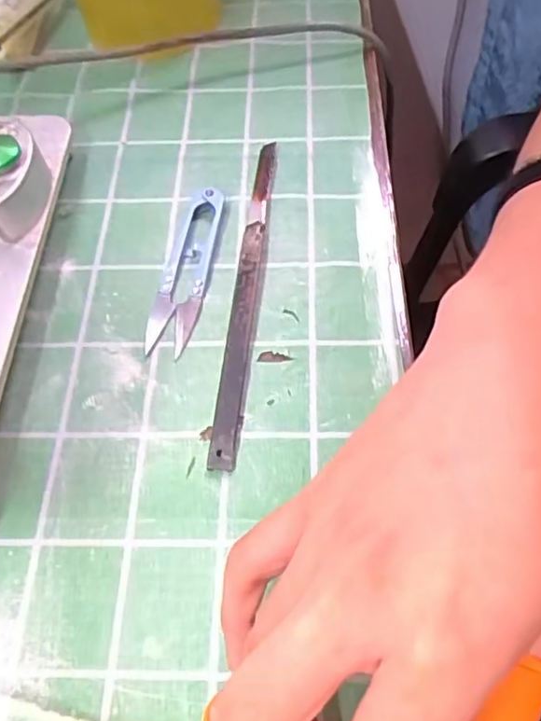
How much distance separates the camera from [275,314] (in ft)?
0.973

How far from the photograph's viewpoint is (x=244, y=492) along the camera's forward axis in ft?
0.829

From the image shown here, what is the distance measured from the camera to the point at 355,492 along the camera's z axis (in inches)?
6.59

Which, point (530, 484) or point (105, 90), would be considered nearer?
point (530, 484)

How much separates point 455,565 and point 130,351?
19.7 centimetres

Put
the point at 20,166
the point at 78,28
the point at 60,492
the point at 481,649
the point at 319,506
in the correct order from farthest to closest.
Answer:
the point at 78,28 > the point at 20,166 > the point at 60,492 > the point at 319,506 > the point at 481,649

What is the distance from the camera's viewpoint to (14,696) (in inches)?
8.74

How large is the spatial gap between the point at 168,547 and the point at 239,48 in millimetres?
323

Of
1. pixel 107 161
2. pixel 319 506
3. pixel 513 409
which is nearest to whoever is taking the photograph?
pixel 513 409

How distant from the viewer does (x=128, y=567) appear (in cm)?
24.2

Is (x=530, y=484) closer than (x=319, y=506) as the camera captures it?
Yes

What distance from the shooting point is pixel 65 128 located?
0.346 metres

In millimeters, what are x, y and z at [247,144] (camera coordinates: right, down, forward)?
(-14, -131, 357)

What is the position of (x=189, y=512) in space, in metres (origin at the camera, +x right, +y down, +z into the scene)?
(-0.034, 0.065, 0.251)

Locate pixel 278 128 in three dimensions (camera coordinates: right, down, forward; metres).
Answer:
(0.005, -0.142, 0.361)

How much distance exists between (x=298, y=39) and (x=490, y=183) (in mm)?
167

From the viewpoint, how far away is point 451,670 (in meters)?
0.135

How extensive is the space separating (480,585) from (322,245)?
21.2 cm

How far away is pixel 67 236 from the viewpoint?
33.1 centimetres

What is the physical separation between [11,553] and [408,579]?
17.9 centimetres

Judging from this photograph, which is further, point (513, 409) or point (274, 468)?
point (274, 468)

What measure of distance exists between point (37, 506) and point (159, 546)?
5.8 cm

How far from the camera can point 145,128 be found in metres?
0.371
